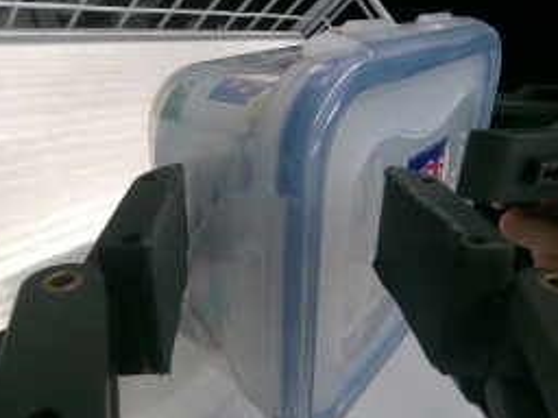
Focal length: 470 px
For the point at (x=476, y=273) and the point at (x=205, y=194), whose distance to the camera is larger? point at (x=205, y=194)
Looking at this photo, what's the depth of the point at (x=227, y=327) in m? 0.130
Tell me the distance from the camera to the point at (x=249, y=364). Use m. 0.130
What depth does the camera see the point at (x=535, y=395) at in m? 0.070
